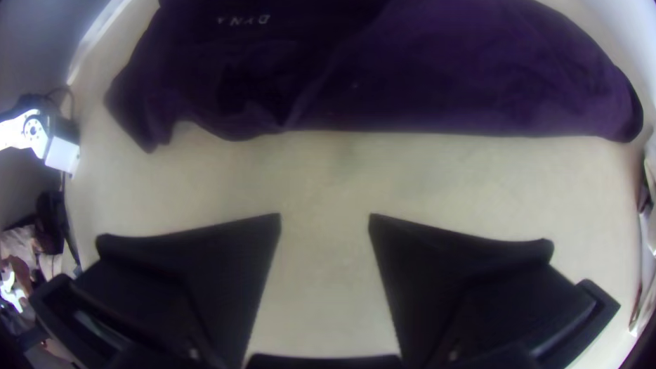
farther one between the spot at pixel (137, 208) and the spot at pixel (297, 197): The spot at pixel (137, 208).
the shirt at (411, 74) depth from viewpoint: 13 cm.
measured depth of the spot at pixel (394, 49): 13 cm.
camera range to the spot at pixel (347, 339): 13 cm.
